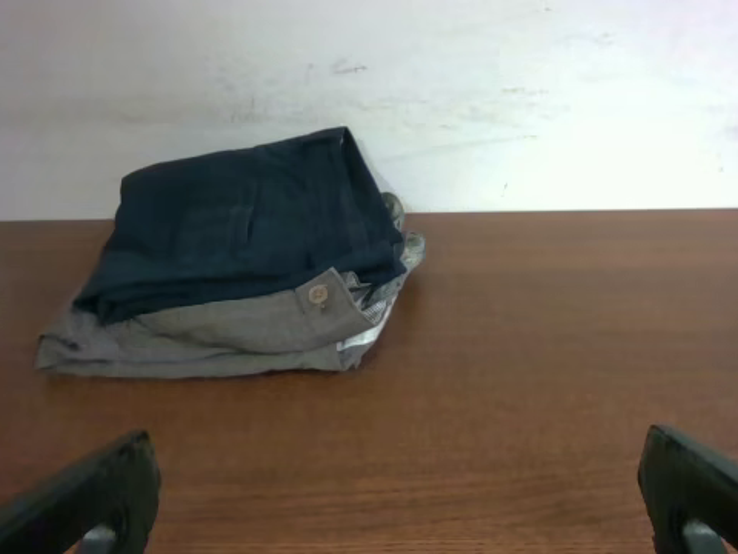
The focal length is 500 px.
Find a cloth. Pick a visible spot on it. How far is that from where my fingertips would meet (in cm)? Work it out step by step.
Where the fingertips would meet: at (398, 455), depth ≈ 9.5 cm
Cloth: at (239, 220), depth ≈ 43.9 cm
Ahead = object depth - fingertip depth = 43.9 - 9.5 = 34.4 cm
Right of the fingertips ≈ -14.4 cm
Down from the fingertips ≈ -8.4 cm
Distance = √(ahead² + right² + down²) = √(34.4² + (-14.4)² + (-8.4)²) = 38.2 cm
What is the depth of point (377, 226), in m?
0.449
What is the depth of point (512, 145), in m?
0.589
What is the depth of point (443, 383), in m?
0.360
